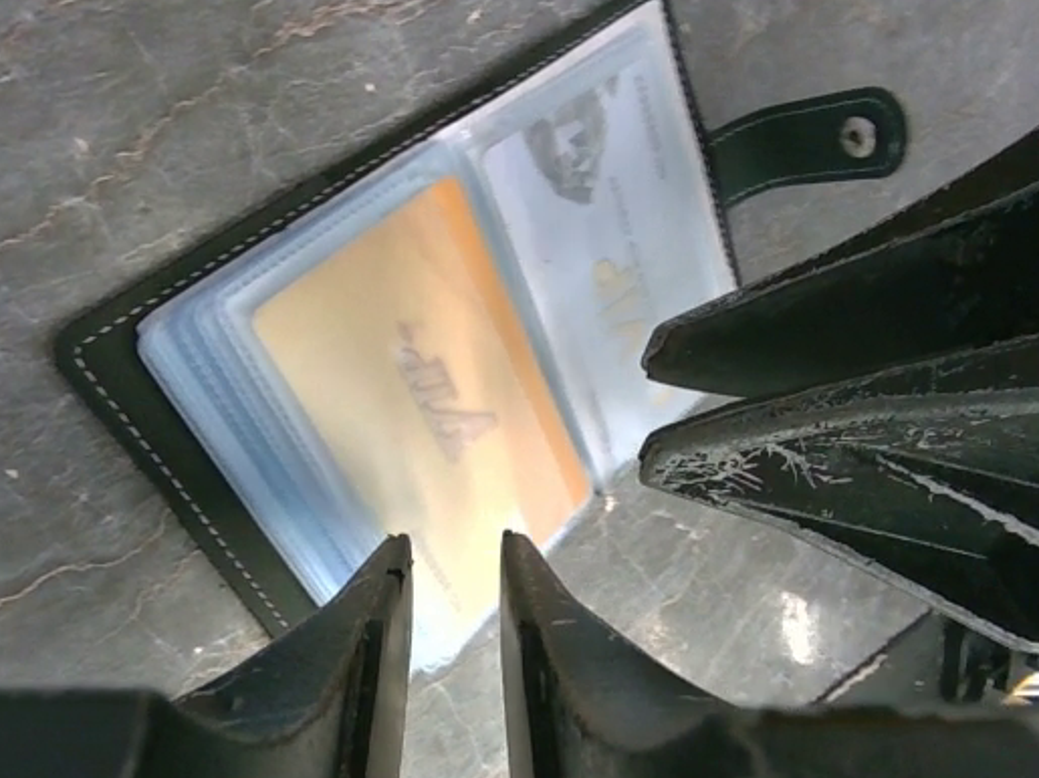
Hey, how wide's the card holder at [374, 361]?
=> Maybe 0.096m.
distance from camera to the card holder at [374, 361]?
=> I'd estimate 0.155m.
